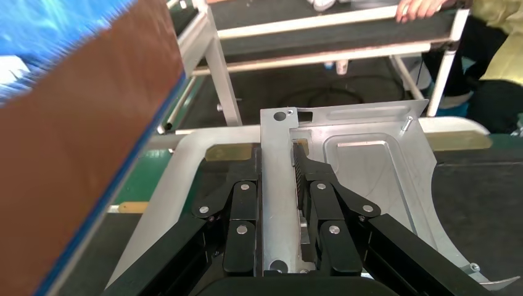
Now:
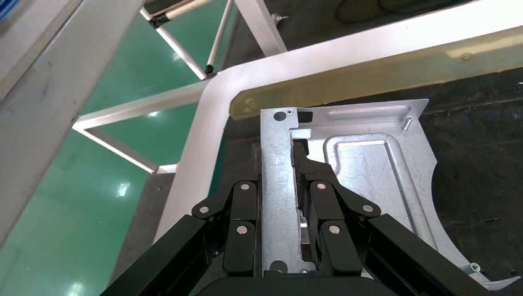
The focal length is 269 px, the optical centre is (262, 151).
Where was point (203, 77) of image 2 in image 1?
[162, 132]
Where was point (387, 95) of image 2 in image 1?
hidden
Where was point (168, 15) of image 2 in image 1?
hidden
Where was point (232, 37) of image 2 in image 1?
[191, 106]
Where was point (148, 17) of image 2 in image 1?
hidden
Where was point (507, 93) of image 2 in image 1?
hidden
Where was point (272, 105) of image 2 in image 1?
[235, 155]
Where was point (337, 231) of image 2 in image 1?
on the gripper
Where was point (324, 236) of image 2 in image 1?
on the gripper
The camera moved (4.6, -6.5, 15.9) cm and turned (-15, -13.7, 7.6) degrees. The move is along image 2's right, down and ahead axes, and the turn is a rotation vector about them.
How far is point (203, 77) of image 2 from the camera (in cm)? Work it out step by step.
In image 1: (162, 132)
Lens distortion: small
Without the rotation = (162, 132) rotated by (15, 13.7, -7.6) degrees = (221, 71)
Shift in x = 221 - 203 = 18 px
Pixels from centre = 221 - 262 = -41 px
Depth = (focal length × move right - pixels from centre × move ahead) / shift = (269 × 4.6 - (-41) × 15.9) / 18 = (1237.4 - (-651.9)) / 18 = 1889.3 / 18 = 105.0 cm
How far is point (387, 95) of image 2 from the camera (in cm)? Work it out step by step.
In image 1: hidden, so can't triangulate
Estimated depth ≈ 23.3 cm
